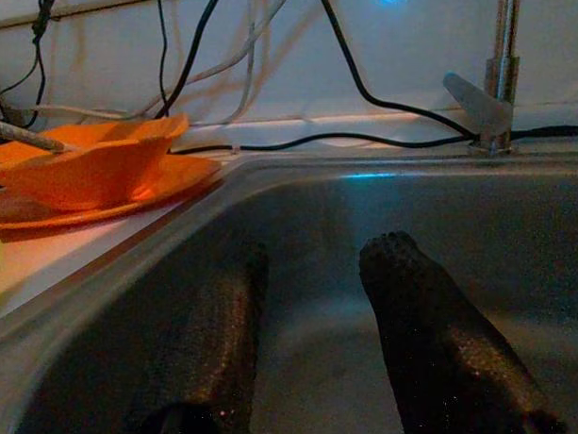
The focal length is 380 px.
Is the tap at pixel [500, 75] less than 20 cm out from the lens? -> No.
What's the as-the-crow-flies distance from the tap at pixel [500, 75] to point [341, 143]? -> 17.1 cm.
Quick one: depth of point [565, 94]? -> 33.8 cm.
